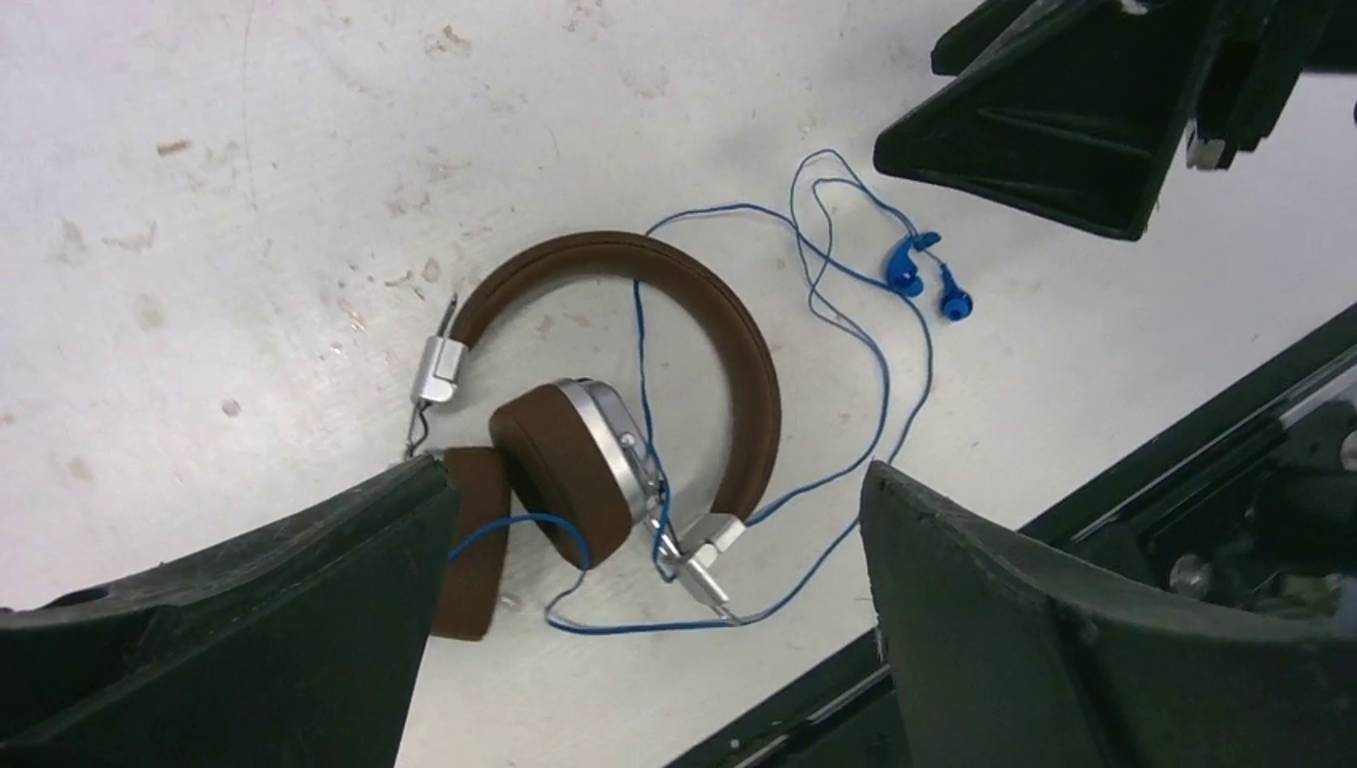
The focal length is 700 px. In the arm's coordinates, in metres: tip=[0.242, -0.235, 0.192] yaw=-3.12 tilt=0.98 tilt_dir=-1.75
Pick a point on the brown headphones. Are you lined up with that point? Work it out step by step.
Brown headphones: at (567, 455)
Where the gripper would land if it went straight down: (575, 456)
Offset right in the picture ≈ -0.003 m
Offset up in the picture ≈ 0.000 m
Picture right, in the arm's axes = (cos(yaw), sin(yaw)) = (cos(-3.12), sin(-3.12)) = (-1.000, -0.022)
Picture up, in the arm's axes = (-sin(yaw), cos(yaw)) = (0.022, -1.000)
Move = offset right × picture right + offset up × picture up = -0.003 × (-1.000, -0.022) + 0.000 × (0.022, -1.000) = (0.003, 0.000) m
Goal = tip + move = (0.242, -0.235) + (0.003, 0.000) = (0.245, -0.235) m
Distance to move = √(0.003² + 0.000²) = 0.003 m
Lined up (within 0.02 m)? 0.003 < 0.02, so yes
